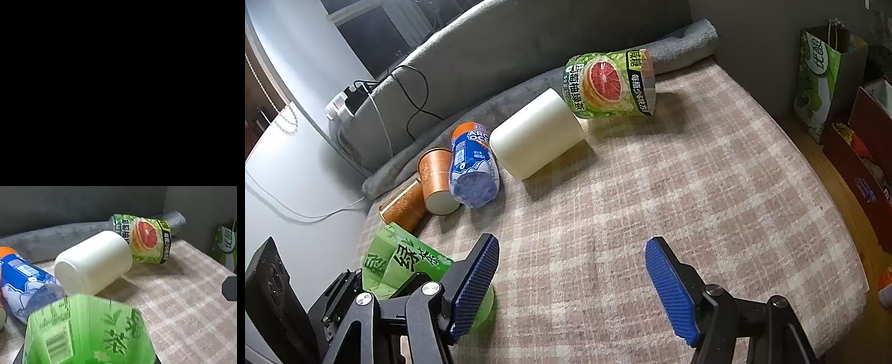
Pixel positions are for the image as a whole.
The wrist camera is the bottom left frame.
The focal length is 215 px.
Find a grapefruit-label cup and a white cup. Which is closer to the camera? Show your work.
Grapefruit-label cup: pixel (144, 238), depth ≈ 31.8 cm
White cup: pixel (95, 269), depth ≈ 25.9 cm
Compare the depths: 25.9 < 31.8
Answer: white cup
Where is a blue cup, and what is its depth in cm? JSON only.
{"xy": [22, 287], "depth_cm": 22.1}
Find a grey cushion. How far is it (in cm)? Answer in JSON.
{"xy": [22, 199], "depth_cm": 34.0}
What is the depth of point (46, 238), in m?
0.360
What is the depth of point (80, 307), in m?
0.118
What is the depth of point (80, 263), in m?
0.252
